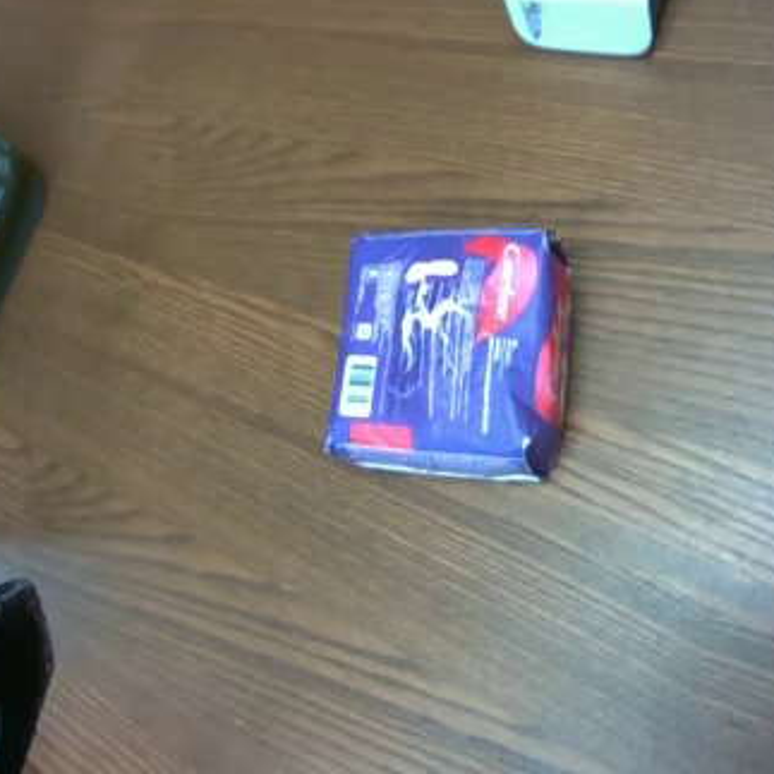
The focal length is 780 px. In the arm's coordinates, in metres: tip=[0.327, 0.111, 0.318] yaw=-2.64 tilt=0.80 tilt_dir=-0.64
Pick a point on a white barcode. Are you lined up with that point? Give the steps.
White barcode: at (360, 370)
Going straight down, the gripper lands at: (678, 581)
Offset right in the picture ≈ -0.153 m
Offset up in the picture ≈ 0.109 m
Picture right, in the arm's axes = (cos(yaw), sin(yaw)) = (cos(-2.64), sin(-2.64)) = (-0.877, -0.481)
Picture up, in the arm's axes = (-sin(yaw), cos(yaw)) = (0.481, -0.877)
Move = offset right * picture right + offset up * picture up = -0.153 * (-0.877, -0.481) + 0.109 * (0.481, -0.877) = (0.187, -0.022) m
Target = tip + move = (0.327, 0.111) + (0.187, -0.022) = (0.514, 0.089) m
Length of the move = sqrt(0.187^2 + (-0.022)^2) = 0.188 m
Lined up (within 0.02 m)? 0.188 >= 0.02, so no
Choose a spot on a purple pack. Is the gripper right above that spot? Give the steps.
Purple pack: at (456, 322)
Going straight down, the gripper lands at: (678, 581)
Offset right in the picture ≈ -0.094 m
Offset up in the picture ≈ 0.128 m
Picture right, in the arm's axes = (cos(yaw), sin(yaw)) = (cos(-2.64), sin(-2.64)) = (-0.877, -0.481)
Picture up, in the arm's axes = (-sin(yaw), cos(yaw)) = (0.481, -0.877)
Move = offset right * picture right + offset up * picture up = -0.094 * (-0.877, -0.481) + 0.128 * (0.481, -0.877) = (0.144, -0.067) m
Target = tip + move = (0.327, 0.111) + (0.144, -0.067) = (0.471, 0.044) m
Length of the move = sqrt(0.144^2 + (-0.067)^2) = 0.159 m
Lined up (within 0.02 m)? 0.159 >= 0.02, so no
